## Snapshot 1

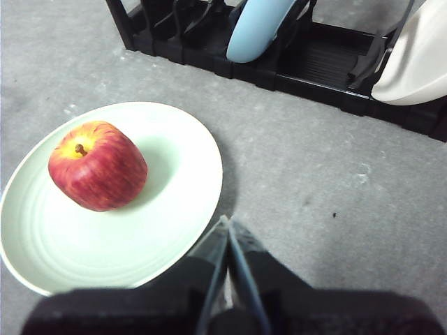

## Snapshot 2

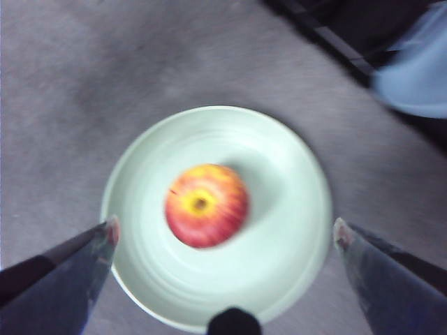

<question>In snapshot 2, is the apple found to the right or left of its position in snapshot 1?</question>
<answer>right</answer>
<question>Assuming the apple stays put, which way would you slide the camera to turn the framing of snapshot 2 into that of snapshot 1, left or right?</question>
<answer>right</answer>
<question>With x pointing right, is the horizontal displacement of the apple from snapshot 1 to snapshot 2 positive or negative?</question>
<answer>positive</answer>
